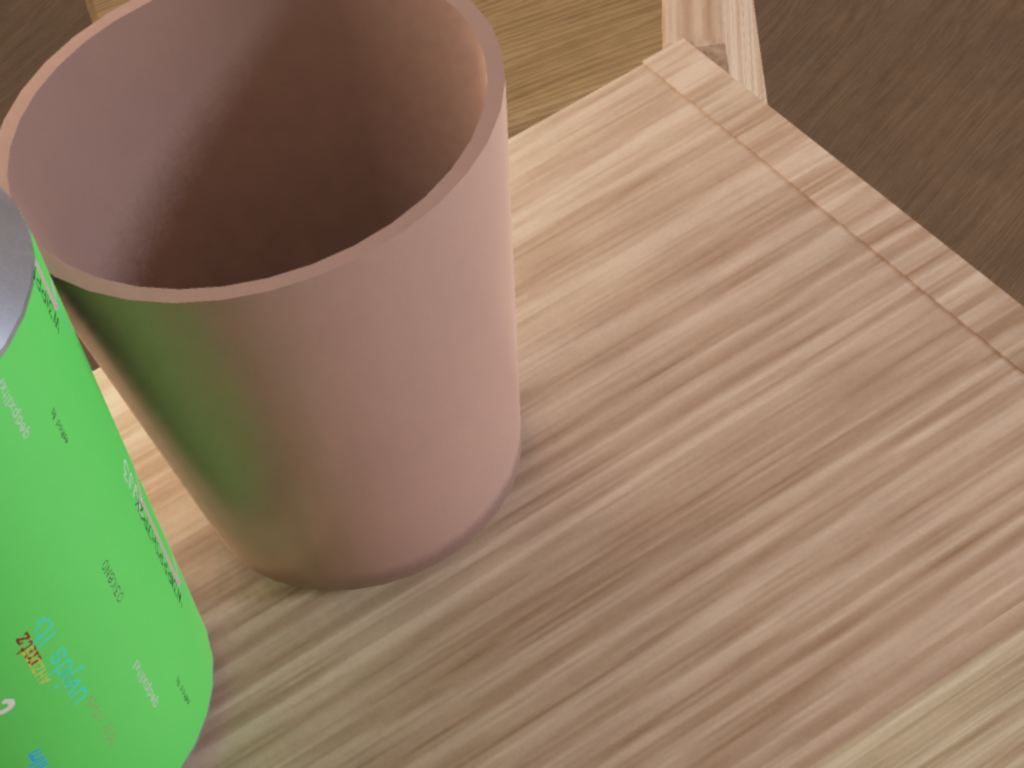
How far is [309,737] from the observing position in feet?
1.409

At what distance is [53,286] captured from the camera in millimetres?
380

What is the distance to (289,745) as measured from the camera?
429mm

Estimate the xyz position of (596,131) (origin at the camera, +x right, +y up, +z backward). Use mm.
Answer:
(18, 55, -528)

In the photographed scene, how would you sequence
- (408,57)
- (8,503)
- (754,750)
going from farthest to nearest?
(408,57) > (754,750) > (8,503)

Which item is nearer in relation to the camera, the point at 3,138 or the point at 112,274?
the point at 3,138

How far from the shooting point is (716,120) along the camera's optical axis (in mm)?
522

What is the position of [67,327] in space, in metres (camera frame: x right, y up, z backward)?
(-0.069, 0.009, -0.380)

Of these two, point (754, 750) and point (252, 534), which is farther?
point (252, 534)

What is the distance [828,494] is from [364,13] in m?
0.121

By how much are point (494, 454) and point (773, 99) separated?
202.8 centimetres

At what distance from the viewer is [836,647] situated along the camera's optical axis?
0.422 meters

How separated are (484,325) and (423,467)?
1.13 inches

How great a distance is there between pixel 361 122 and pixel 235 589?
3.55 inches

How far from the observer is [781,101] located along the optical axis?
7.972 ft

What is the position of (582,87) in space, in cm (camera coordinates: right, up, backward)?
(5.1, 21.5, -177.4)

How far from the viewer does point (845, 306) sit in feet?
1.569

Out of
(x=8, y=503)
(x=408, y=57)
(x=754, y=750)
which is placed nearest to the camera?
(x=8, y=503)

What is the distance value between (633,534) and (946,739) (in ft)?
0.221

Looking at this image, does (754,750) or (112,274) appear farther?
(112,274)

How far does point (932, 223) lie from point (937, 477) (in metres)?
1.863

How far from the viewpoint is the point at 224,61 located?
1.469 feet

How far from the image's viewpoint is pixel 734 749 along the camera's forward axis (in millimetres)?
412
